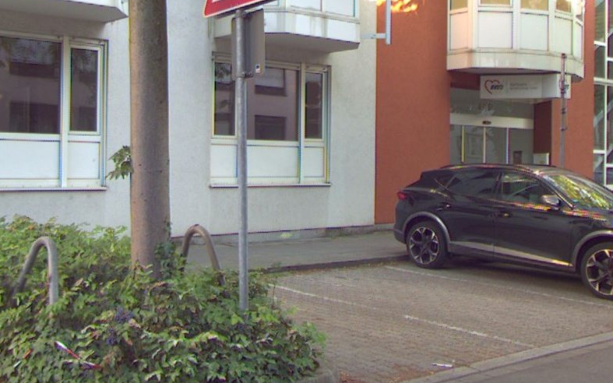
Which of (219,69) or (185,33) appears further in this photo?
(219,69)

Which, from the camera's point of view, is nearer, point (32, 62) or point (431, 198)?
point (431, 198)

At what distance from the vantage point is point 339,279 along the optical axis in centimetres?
989

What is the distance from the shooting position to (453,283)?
9.78 meters

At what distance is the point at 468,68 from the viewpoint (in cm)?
1778

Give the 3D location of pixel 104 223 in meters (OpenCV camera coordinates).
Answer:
(-1.73, 0.27, 6.43)

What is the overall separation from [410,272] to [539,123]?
10.9 metres

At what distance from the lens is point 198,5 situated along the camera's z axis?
527cm

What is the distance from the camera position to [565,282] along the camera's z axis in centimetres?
1032

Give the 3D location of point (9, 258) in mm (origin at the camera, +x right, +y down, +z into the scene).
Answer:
(-2241, 489, 5590)

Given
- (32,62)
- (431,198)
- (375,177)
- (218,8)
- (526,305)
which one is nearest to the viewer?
(218,8)

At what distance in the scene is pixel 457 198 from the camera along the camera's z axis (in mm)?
11201

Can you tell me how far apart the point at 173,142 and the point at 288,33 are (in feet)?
8.68

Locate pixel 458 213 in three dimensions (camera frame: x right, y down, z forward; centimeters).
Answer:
(210, 29, 1117)

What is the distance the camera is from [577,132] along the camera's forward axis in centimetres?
2125

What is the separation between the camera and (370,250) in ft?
38.8

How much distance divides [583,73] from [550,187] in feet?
39.4

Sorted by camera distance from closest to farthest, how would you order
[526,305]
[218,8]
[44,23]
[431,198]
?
[218,8] < [526,305] < [44,23] < [431,198]

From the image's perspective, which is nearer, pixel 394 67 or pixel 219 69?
pixel 394 67

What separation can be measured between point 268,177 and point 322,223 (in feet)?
4.89

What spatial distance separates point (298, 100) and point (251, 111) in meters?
3.42

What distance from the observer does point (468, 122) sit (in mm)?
21840

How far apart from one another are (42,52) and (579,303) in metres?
9.67
